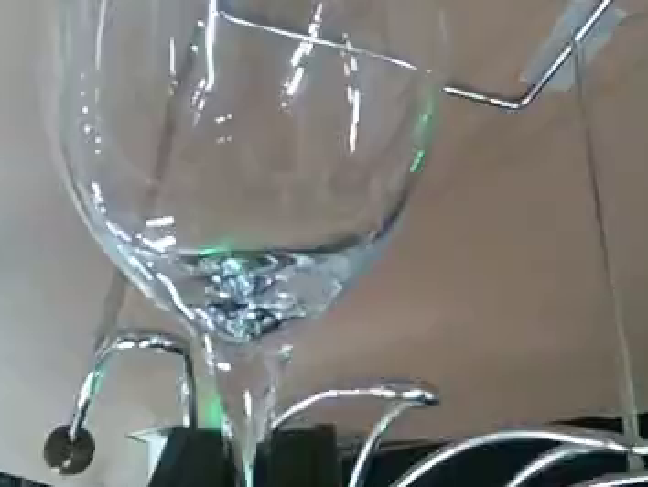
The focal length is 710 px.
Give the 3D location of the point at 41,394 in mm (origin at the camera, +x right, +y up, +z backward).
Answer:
(-410, -219, -1009)

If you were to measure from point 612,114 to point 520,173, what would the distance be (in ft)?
0.249

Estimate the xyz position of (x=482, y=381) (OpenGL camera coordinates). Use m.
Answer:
(0.181, -0.159, -0.820)

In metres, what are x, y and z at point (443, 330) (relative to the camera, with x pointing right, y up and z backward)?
(0.119, -0.087, -0.715)

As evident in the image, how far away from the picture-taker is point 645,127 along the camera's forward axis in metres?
0.444

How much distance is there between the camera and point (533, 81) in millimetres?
420

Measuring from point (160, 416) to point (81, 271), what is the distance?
43.1 cm

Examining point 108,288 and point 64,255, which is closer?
point 64,255

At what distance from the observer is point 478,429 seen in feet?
3.161

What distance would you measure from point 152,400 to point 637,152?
737 millimetres

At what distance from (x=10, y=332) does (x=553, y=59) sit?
68.2 cm

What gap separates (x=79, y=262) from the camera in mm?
658

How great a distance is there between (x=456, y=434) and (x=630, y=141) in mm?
633

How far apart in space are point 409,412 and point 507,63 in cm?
62.6

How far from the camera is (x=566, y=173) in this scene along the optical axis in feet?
1.606

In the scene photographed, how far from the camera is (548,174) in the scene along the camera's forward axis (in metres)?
0.493

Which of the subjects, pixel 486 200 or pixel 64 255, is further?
pixel 64 255

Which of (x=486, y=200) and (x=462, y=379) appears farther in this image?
(x=462, y=379)

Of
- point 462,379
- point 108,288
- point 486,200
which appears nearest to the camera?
point 486,200

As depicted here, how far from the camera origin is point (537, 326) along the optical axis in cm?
68.9

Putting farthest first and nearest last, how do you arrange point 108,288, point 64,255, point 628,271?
point 108,288 > point 64,255 > point 628,271

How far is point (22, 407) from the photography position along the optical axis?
1.073 metres

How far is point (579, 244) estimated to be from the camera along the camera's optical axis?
22.08 inches
